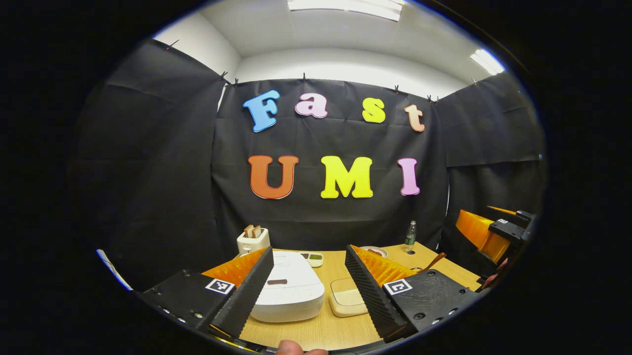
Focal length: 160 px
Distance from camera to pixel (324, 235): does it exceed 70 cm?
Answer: yes
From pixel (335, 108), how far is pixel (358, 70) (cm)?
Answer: Somewhere around 55.2 cm.
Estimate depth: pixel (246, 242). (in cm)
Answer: That's 56.2 cm.
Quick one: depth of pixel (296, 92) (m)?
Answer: It's about 0.939 m away.
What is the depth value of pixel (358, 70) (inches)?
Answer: It's 38.8 in away.
